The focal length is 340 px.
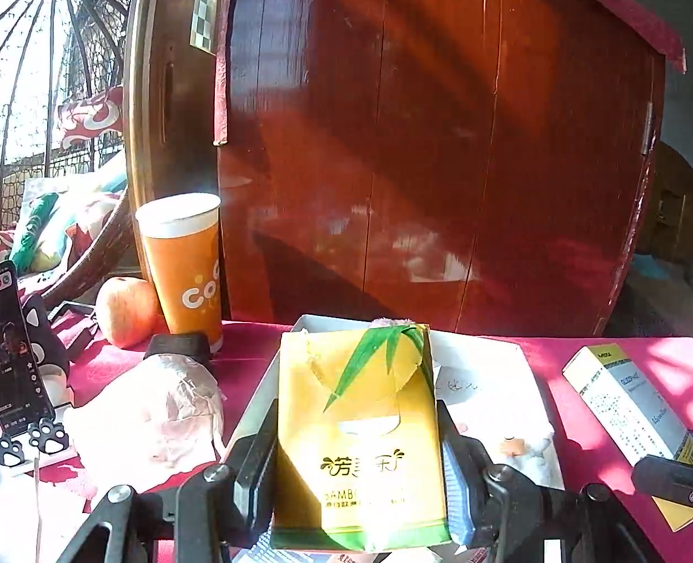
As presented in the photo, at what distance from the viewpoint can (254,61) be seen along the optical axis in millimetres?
291

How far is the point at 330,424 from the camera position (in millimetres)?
92

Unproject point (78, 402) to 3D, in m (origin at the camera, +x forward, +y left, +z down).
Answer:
(0.267, 0.292, 0.120)

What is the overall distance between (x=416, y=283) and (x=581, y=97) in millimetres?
312

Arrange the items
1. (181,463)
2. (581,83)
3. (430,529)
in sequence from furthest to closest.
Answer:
(581,83)
(181,463)
(430,529)

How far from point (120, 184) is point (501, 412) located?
0.945 meters

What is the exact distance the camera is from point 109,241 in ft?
1.885

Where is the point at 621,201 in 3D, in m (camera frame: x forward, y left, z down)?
(0.333, -0.358, -0.118)

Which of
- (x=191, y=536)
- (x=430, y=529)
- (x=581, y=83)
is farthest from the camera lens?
(x=581, y=83)

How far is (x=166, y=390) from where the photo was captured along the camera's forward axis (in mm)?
212

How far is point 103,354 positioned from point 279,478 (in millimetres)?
377

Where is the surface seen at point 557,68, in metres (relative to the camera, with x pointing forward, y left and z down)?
(0.273, -0.229, -0.248)

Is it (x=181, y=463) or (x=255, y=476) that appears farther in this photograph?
(x=181, y=463)

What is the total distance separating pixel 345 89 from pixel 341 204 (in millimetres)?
124

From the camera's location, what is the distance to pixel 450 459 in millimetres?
80

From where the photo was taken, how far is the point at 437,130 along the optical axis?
1.051ft

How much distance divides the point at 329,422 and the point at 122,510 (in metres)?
0.063

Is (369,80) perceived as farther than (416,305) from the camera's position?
No

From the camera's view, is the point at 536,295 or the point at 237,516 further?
the point at 536,295

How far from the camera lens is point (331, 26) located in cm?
27.4

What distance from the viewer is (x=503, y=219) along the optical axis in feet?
1.178

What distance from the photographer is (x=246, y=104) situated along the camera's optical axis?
312 mm

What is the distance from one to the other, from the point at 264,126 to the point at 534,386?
37.3cm
